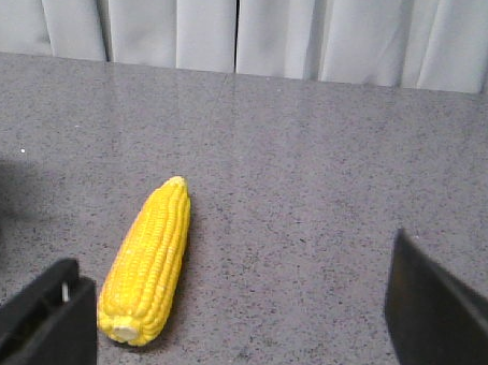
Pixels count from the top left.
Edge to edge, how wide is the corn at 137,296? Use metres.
0.048
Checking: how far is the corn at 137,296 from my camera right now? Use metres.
0.363
